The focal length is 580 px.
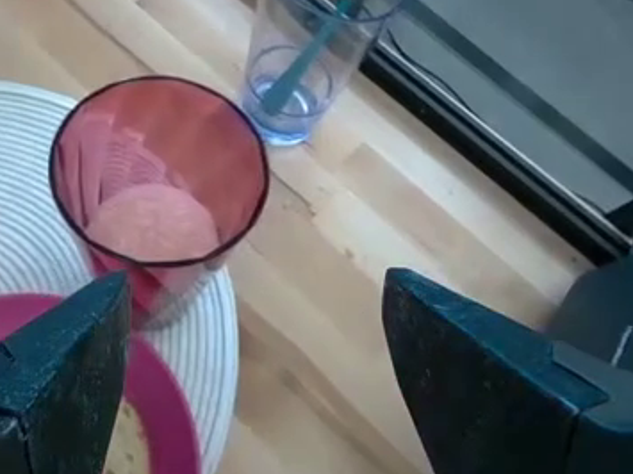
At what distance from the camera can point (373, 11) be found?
349 mm

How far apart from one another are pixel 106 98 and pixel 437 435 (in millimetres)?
211

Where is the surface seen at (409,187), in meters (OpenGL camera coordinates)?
(0.069, 0.038, -0.473)

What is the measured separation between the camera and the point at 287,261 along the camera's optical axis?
1.371ft

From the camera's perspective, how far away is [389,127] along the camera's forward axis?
49.2 cm

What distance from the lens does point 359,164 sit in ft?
1.54

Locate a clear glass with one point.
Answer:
(323, 18)

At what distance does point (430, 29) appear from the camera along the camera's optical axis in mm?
1795

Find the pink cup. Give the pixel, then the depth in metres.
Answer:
(161, 196), 0.322 metres

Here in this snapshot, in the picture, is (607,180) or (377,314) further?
(607,180)

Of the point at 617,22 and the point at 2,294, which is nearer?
the point at 2,294

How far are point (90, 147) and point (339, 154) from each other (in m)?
0.24

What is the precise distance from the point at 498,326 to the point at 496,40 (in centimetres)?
192.4

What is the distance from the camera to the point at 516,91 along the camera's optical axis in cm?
176.9

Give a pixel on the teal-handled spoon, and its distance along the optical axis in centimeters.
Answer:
(309, 54), 34.8 centimeters

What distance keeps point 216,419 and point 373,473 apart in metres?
0.10

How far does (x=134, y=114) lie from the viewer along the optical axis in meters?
0.27

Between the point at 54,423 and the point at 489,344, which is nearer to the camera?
the point at 54,423

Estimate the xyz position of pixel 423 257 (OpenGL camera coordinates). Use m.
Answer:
(0.075, -0.014, -0.452)

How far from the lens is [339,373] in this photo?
0.40m
